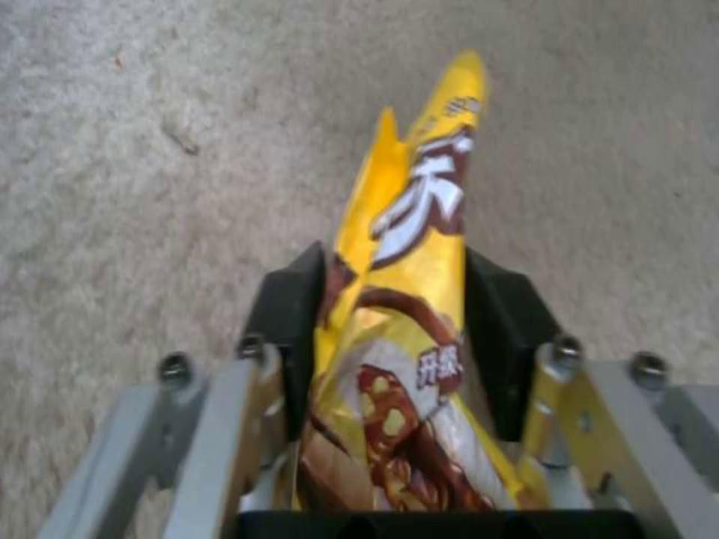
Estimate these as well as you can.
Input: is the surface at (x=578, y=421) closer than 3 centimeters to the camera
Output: no
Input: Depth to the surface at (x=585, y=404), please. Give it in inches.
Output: approx. 2.9 inches
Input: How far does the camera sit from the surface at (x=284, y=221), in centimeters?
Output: approx. 13.7 centimeters
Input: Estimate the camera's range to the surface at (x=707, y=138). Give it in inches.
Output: approx. 6.2 inches
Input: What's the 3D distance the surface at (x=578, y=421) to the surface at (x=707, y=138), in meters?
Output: approx. 0.151 meters
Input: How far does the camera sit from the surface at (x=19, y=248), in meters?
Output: approx. 0.126 meters
